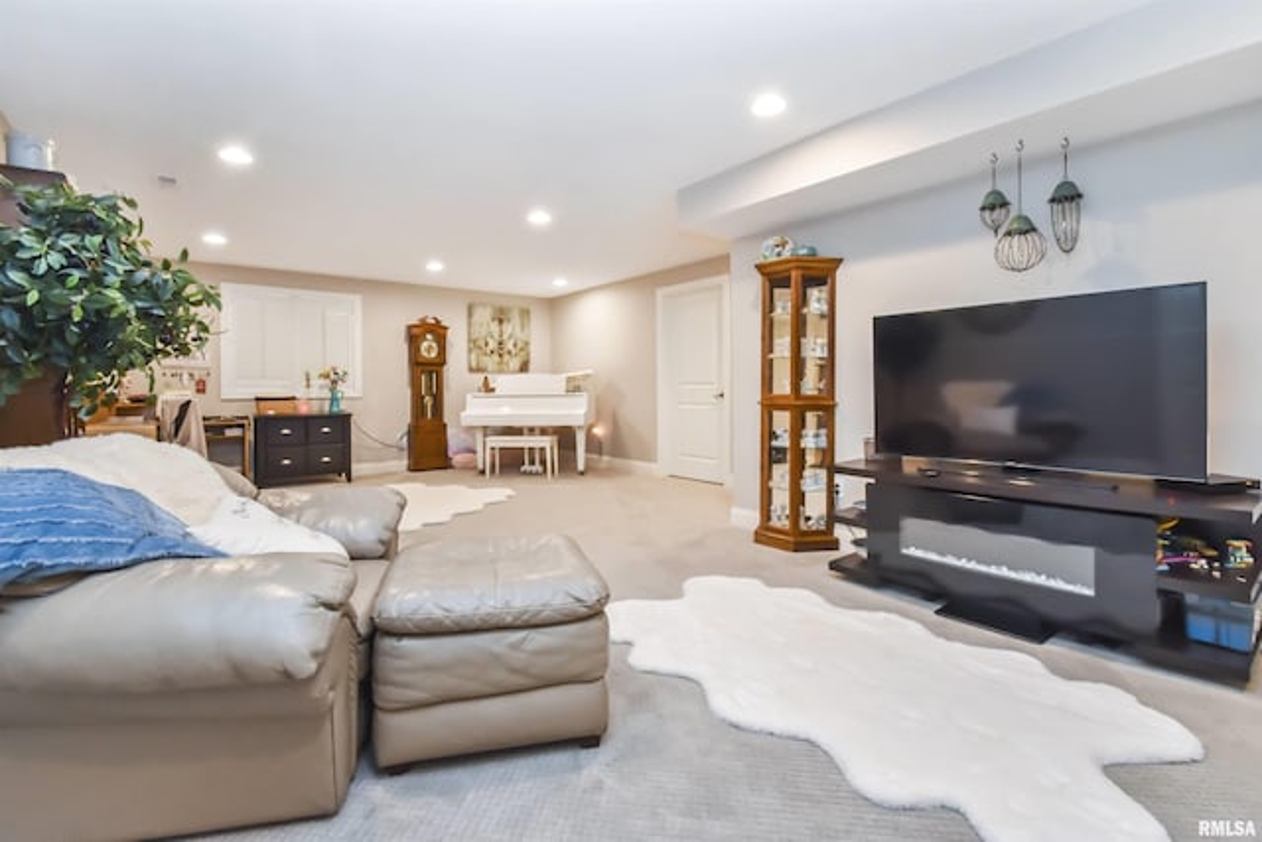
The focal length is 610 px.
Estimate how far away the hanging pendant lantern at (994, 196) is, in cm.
281.1
